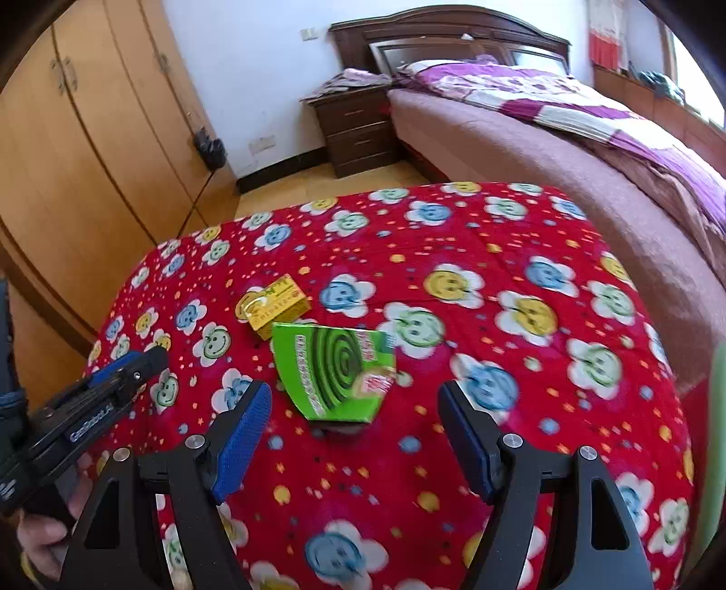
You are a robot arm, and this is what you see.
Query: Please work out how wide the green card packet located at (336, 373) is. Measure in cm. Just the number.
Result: 6.3
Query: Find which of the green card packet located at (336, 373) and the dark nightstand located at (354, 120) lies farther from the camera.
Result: dark nightstand
